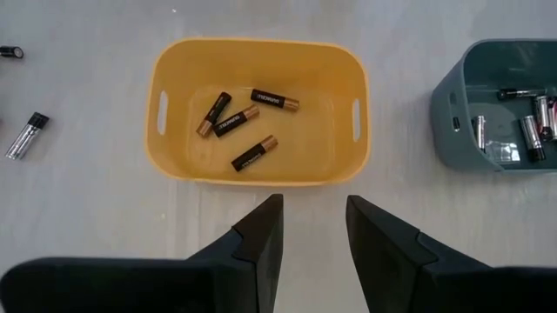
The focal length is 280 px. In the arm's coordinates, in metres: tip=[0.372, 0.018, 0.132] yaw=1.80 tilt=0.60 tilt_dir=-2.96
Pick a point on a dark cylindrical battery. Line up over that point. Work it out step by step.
Dark cylindrical battery: pixel (265, 146)
Where the gripper would land: (288, 220)
Gap right in the image: about -0.019 m
Gap up in the image: about 0.061 m
Image right, in the arm's axes = (cos(yaw), sin(yaw)) = (cos(1.80), sin(1.80)) = (-0.227, 0.974)
Image up, in the arm's axes = (-sin(yaw), cos(yaw)) = (-0.974, -0.227)
Move = gap right * image right + gap up * image up = -0.019 * (-0.227, 0.974) + 0.061 * (-0.974, -0.227) = (-0.055, -0.032) m
Goal = tip + move = (0.372, 0.018) + (-0.055, -0.032) = (0.317, -0.014) m
Distance to move = sqrt((-0.055)^2 + (-0.032)^2) = 0.064 m
Lined up before moving (within 0.02 m)? 0.064 >= 0.02, so no
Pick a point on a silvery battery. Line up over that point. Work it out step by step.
Silvery battery: pixel (18, 149)
Where the gripper would land: (288, 220)
Gap right in the image: about -0.226 m
Gap up in the image: about 0.058 m
Image right, in the arm's axes = (cos(yaw), sin(yaw)) = (cos(1.80), sin(1.80)) = (-0.227, 0.974)
Image up, in the arm's axes = (-sin(yaw), cos(yaw)) = (-0.974, -0.227)
Move = gap right * image right + gap up * image up = -0.226 * (-0.227, 0.974) + 0.058 * (-0.974, -0.227) = (-0.005, -0.233) m
Goal = tip + move = (0.372, 0.018) + (-0.005, -0.233) = (0.367, -0.215) m
Distance to move = sqrt((-0.005)^2 + (-0.233)^2) = 0.233 m
Lined up before moving (within 0.02 m)? 0.233 >= 0.02, so no
